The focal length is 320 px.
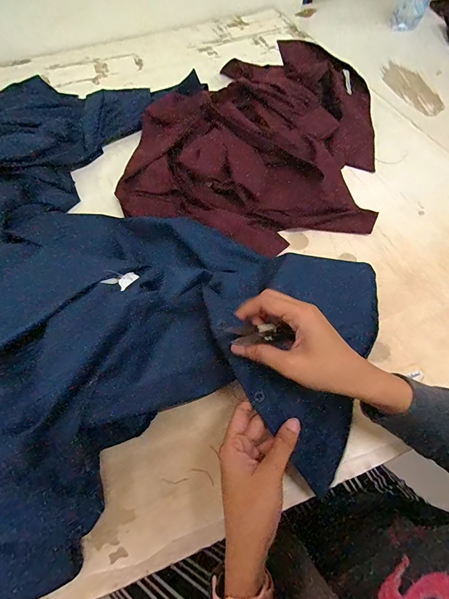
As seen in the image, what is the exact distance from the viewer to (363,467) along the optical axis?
0.37m

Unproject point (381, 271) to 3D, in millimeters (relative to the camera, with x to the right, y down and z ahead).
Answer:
(246, -44, 499)

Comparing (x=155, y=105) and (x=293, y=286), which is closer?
(x=293, y=286)

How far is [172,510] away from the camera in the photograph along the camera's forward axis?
35.1 cm

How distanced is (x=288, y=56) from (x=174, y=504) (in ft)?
2.65

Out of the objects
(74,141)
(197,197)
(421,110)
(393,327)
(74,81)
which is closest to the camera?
(393,327)

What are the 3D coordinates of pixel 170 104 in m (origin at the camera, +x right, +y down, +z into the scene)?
(-0.109, -0.392, 0.645)

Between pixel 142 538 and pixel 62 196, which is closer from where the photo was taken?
pixel 142 538

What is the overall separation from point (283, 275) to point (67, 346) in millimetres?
307

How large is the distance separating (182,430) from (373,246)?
411mm

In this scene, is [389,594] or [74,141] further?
[74,141]

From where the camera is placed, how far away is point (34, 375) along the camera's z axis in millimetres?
357

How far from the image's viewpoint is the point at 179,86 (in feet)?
2.27

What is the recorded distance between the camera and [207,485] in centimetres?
36.4

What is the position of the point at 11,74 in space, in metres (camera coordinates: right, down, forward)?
(-0.556, -0.586, 0.833)

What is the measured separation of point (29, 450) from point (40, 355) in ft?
0.32

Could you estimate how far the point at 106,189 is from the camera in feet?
1.98

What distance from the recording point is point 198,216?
0.53 metres

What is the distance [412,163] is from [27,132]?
750 millimetres

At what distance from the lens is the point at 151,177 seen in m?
0.56

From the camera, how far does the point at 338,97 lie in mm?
639

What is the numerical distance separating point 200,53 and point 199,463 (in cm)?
99.8

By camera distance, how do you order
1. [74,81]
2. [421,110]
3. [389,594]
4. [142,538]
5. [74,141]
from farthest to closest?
[74,81]
[421,110]
[74,141]
[142,538]
[389,594]
